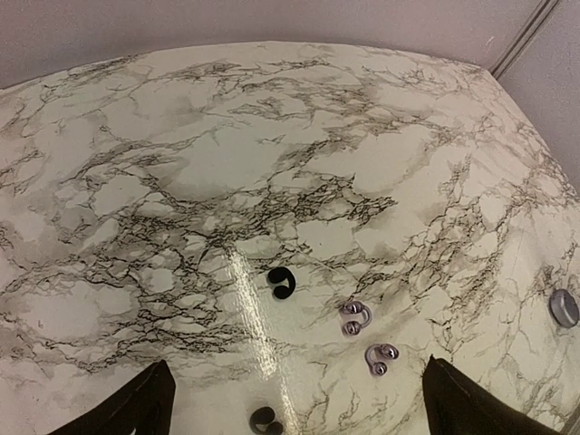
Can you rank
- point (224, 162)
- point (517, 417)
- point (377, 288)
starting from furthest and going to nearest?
point (224, 162)
point (377, 288)
point (517, 417)

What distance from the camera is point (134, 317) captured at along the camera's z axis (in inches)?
8.49

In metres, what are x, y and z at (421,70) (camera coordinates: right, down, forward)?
(0.244, -0.297, 0.508)

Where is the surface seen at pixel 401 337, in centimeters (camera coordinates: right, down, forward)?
(9.8, 10.6, 26.0)

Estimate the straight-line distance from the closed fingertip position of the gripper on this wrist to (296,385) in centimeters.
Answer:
15.0

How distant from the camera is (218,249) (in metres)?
0.260

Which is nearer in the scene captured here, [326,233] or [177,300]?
[177,300]

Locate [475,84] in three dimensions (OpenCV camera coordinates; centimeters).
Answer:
(40.2, -31.1, 55.6)

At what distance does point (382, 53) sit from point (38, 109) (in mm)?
566

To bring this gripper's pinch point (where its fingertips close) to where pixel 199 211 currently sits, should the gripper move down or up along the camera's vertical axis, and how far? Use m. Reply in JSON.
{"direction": "up", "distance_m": 0.064}

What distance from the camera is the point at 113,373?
0.191 meters

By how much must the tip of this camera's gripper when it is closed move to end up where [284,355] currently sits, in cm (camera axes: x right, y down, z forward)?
(-1.0, 5.3, 13.9)

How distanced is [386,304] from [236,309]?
137 mm

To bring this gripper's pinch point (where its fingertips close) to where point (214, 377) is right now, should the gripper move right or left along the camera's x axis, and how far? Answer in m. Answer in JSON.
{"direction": "left", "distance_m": 0.064}

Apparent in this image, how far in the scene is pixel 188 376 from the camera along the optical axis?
0.206m

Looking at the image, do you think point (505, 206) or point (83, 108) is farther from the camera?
point (505, 206)

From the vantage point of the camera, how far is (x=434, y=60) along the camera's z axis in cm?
55.2

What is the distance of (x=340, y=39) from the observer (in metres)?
0.485

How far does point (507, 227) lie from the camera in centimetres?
36.5

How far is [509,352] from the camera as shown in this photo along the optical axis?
0.907 ft

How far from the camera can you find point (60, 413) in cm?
16.1

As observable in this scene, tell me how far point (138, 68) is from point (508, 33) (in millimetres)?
829

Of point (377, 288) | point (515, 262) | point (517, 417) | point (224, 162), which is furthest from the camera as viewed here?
point (515, 262)

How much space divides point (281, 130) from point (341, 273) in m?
0.174

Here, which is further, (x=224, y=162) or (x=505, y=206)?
(x=505, y=206)

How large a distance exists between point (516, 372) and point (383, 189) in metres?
0.274

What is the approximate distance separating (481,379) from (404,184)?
0.240 m
